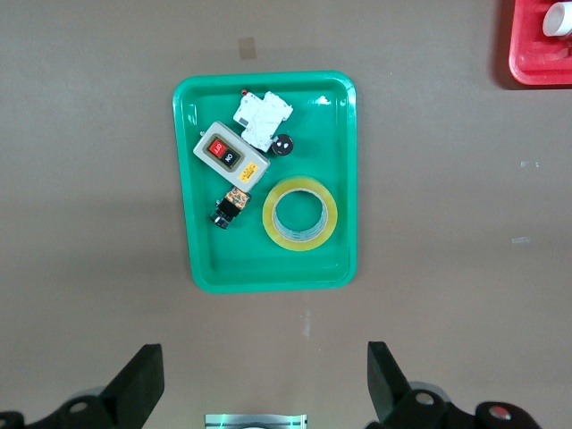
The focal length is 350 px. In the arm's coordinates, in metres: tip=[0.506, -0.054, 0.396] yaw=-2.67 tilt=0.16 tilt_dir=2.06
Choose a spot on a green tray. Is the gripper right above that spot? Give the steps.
Green tray: pixel (188, 179)
Where the gripper would land: (280, 200)
Error right in the picture ~ -0.137 m
Error up in the picture ~ 0.032 m
Picture right, in the arm's axes = (cos(yaw), sin(yaw)) = (cos(-2.67), sin(-2.67)) = (-0.891, -0.454)
Picture up, in the arm's axes = (-sin(yaw), cos(yaw)) = (0.454, -0.891)
Move = error right * picture right + error up * picture up = -0.137 * (-0.891, -0.454) + 0.032 * (0.454, -0.891) = (0.137, 0.034) m
Goal = tip + move = (0.506, -0.054) + (0.137, 0.034) = (0.643, -0.020) m
Length of the move = sqrt(0.137**2 + 0.034**2) = 0.141 m
Lined up (within 0.02 m)? 0.141 >= 0.02, so no
